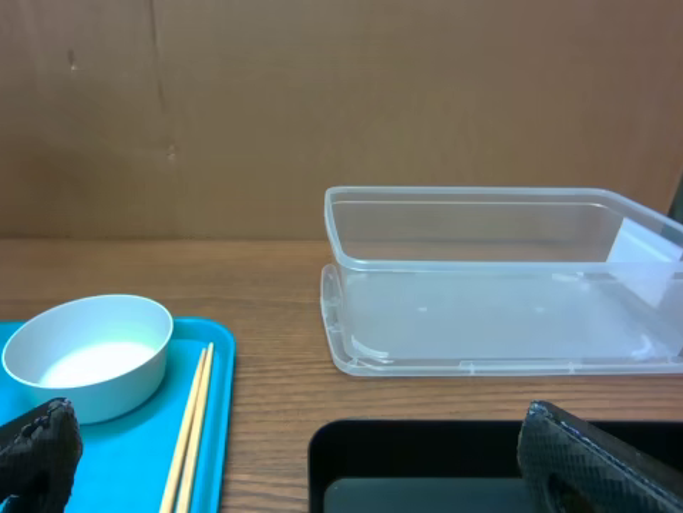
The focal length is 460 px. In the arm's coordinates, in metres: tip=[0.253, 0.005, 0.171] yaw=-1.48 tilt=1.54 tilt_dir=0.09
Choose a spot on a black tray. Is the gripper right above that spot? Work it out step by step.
Black tray: pixel (389, 465)
Going straight down, the gripper lands: below the picture
Offset right in the picture ≈ 0.057 m
Offset up in the picture ≈ 0.130 m
Picture right, in the arm's axes = (cos(yaw), sin(yaw)) = (cos(-1.48), sin(-1.48)) = (0.091, -0.996)
Picture up, in the arm's axes = (-sin(yaw), cos(yaw)) = (0.996, 0.091)
Move = offset right · picture right + offset up · picture up = 0.057 · (0.091, -0.996) + 0.130 · (0.996, 0.091) = (0.135, -0.045) m
New position = tip + move = (0.253, 0.005) + (0.135, -0.045) = (0.388, -0.040) m
Length of the move = √(0.135² + (-0.045)²) = 0.142 m
Lined up (within 0.02 m)? 0.142 ≥ 0.02, so no
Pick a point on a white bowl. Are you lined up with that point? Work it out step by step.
White bowl: pixel (84, 355)
Going straight down, the gripper lands: below the picture
Offset right in the picture ≈ -0.184 m
Offset up in the picture ≈ 0.244 m
Picture right, in the arm's axes = (cos(yaw), sin(yaw)) = (cos(-1.48), sin(-1.48)) = (0.091, -0.996)
Picture up, in the arm's axes = (-sin(yaw), cos(yaw)) = (0.996, 0.091)
Move = offset right · picture right + offset up · picture up = -0.184 · (0.091, -0.996) + 0.244 · (0.996, 0.091) = (0.226, 0.205) m
New position = tip + move = (0.253, 0.005) + (0.226, 0.205) = (0.479, 0.210) m
Length of the move = √(0.226² + 0.205²) = 0.305 m
Lined up (within 0.02 m)? 0.305 ≥ 0.02, so no
